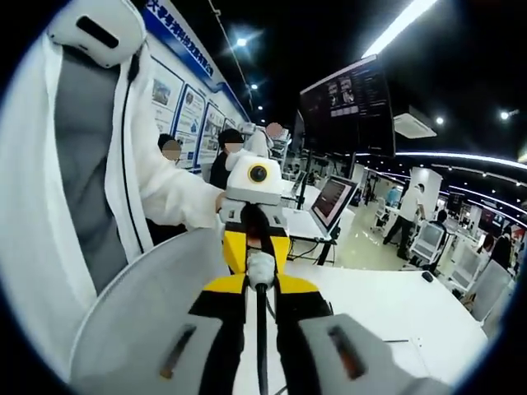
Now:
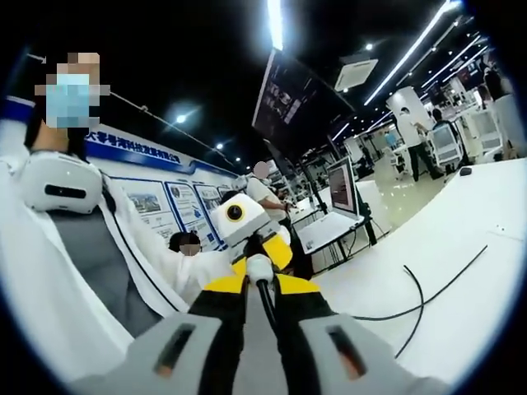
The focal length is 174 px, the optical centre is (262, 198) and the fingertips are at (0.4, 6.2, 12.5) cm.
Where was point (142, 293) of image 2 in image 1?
[108, 180]
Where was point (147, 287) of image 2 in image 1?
[116, 177]
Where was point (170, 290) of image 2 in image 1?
[136, 191]
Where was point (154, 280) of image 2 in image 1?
[127, 173]
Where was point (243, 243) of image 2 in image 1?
[240, 204]
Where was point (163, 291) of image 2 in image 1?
[129, 189]
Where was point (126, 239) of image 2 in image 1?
[125, 115]
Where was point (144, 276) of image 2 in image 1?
[119, 164]
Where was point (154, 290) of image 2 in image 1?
[120, 184]
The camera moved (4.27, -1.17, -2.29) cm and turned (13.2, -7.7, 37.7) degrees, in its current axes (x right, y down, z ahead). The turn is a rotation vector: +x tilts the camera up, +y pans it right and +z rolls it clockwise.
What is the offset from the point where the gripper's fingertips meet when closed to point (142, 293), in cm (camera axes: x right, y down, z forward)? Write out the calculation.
Match in image 1: (108, 180)
Lens distortion: significant, but it mostly cancels in the depth
Without the rotation = (108, 180) rotated by (-13.2, 7.7, -37.7) degrees = (168, 305)
Parallax in x = 168 − 142 = 26 px
Pixels from centre = 168 − 262 = -94 px
Depth = (focal length × move right − pixels from centre × move ahead) / parallax = (174 × 4.27 − (-94) × (-2.29)) / 26 = (742.98 − 215.26) / 26 = 527.72 / 26 = 20.3 cm
Right of the camera ≈ -19.7 cm
Down from the camera ≈ 15.7 cm
Offset = (right, down, depth) − fingertips = (-19.7, 15.7, 20.3) − (0.4, 6.2, 12.5) = (-20.1, 9.5, 7.8) cm
Is that point where the fingertips would close? no
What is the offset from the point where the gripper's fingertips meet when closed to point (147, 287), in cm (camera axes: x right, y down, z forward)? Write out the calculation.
Match in image 1: (116, 177)
Lens distortion: significant, but it mostly cancels in the depth
Without the rotation = (116, 177) rotated by (-13.2, 7.7, -37.7) degrees = (173, 298)
Parallax in x = 173 − 147 = 26 px
Pixels from centre = 173 − 262 = -89 px
Depth = (focal length × move right − pixels from centre × move ahead) / parallax = (174 × 4.27 − (-89) × (-2.29)) / 26 = (742.98 − 203.81) / 26 = 539.17 / 26 = 20.7 cm
Right of the camera ≈ -18.5 cm
Down from the camera ≈ 14.4 cm
Offset = (right, down, depth) − fingertips = (-18.5, 14.4, 20.7) − (0.4, 6.2, 12.5) = (-18.9, 8.2, 8.2) cm
Is that point where the fingertips would close? no
